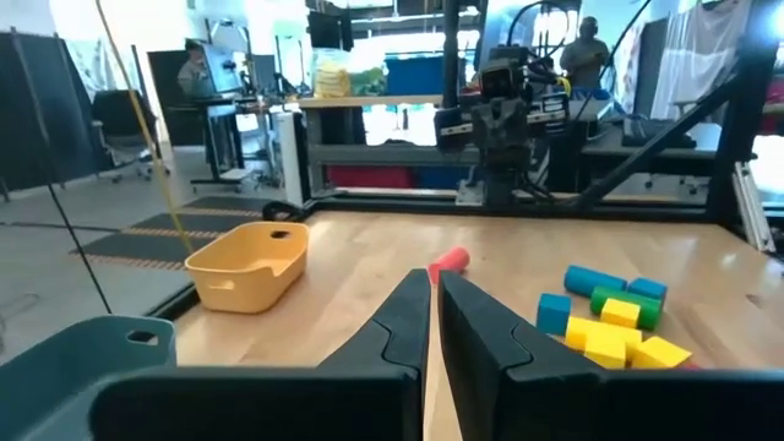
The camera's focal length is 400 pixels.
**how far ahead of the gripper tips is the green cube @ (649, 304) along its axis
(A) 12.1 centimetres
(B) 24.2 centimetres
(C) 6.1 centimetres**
(B)

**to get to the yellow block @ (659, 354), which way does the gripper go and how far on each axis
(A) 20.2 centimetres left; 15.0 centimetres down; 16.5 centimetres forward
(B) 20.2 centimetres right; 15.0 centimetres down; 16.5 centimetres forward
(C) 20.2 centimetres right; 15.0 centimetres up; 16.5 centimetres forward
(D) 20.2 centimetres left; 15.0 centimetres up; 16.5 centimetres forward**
(B)

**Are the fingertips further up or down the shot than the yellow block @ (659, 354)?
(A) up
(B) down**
(A)

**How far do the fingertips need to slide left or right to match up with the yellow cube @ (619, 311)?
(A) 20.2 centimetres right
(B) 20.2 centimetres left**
(A)

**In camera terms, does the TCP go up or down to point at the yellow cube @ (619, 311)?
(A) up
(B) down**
(B)

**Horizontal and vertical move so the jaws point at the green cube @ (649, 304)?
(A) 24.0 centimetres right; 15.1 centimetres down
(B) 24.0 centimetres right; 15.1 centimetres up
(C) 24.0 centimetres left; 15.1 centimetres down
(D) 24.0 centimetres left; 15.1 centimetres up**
(A)

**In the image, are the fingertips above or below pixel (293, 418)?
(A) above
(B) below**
(A)

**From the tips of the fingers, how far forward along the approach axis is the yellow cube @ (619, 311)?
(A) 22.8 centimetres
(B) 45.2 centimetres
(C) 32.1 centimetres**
(A)

